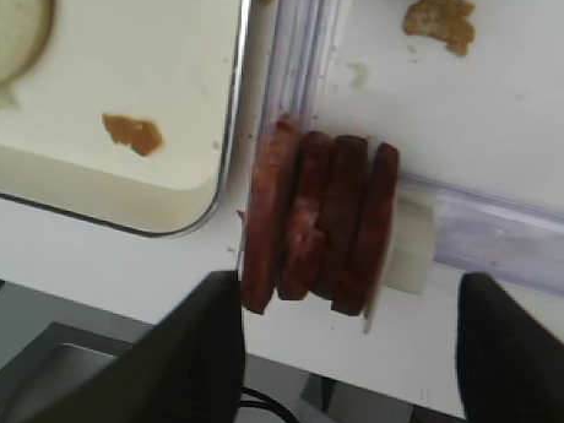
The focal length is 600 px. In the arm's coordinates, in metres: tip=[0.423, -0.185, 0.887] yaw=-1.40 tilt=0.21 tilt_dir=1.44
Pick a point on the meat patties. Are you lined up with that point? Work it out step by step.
Meat patties: at (320, 234)
Going straight down, the gripper lands at: (398, 183)
Offset right in the image ≈ -0.021 m
Offset up in the image ≈ -0.013 m
Image right, in the arm's axes = (cos(yaw), sin(yaw)) = (cos(-1.40), sin(-1.40)) = (0.170, -0.985)
Image up, in the arm's axes = (-sin(yaw), cos(yaw)) = (0.985, 0.170)
Move = offset right × image right + offset up × image up = -0.021 × (0.170, -0.985) + (-0.013) × (0.985, 0.170) = (-0.016, 0.018) m
New position = tip + move = (0.423, -0.185) + (-0.016, 0.018) = (0.407, -0.167) m
Distance to move = √((-0.016)² + 0.018²) = 0.024 m
Lined up (within 0.02 m)? 0.024 ≥ 0.02, so no
